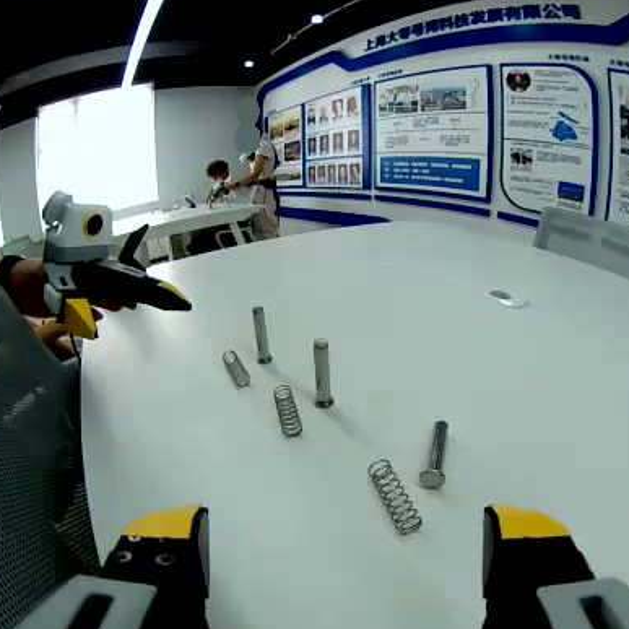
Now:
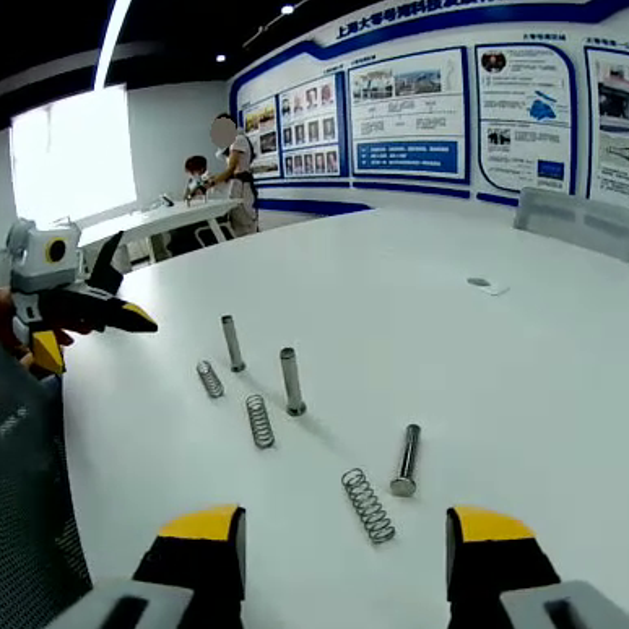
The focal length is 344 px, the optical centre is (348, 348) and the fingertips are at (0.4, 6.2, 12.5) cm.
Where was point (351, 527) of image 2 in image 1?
[377, 518]
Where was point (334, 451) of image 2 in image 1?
[361, 443]
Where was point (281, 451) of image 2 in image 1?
[308, 440]
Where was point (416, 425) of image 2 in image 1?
[444, 421]
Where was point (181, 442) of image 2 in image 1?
[205, 428]
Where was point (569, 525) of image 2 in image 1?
[597, 524]
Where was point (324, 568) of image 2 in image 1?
[348, 557]
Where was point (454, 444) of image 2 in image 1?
[479, 441]
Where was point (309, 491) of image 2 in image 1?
[335, 481]
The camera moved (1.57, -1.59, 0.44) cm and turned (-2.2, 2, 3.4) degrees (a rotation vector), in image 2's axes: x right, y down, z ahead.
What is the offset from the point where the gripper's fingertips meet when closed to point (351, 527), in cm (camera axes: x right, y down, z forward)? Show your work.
Same point in image 1: (377, 518)
Lens distortion: too large to triangulate
Depth by eye ≈ 19.0 cm
Right of the camera ≈ 0.2 cm
Down from the camera ≈ 11.0 cm
Offset = (right, down, depth) - fingertips = (0.2, 11.0, 19.0) - (0.4, 6.2, 12.5) = (-0.2, 4.8, 6.5) cm
Would the fingertips close on that exact spot? no
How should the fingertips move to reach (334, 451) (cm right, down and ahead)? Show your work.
Same point in image 1: (361, 443)
Lens distortion: small
Corrected for the turn = (361, 443) rotated by (2.2, -2, -3.4) degrees = (354, 428)
Parallax in y = 428 - 451 = -23 px
Pixels from centre = 428 - 348 = 80 px
Depth = (focal length · move down - pixels from centre · move ahead) / parallax = (344 · (-1.59) - 80 · 0.44) / (-23) = (-546.96 - 35.2) / (-23) = -582.16 / (-23) = 25.3 cm
Right of the camera ≈ -1.1 cm
Down from the camera ≈ 7.8 cm
Offset = (right, down, depth) - fingertips = (-1.1, 7.8, 25.3) - (0.4, 6.2, 12.5) = (-1.5, 1.6, 12.8) cm
Would the fingertips close on that exact spot? no
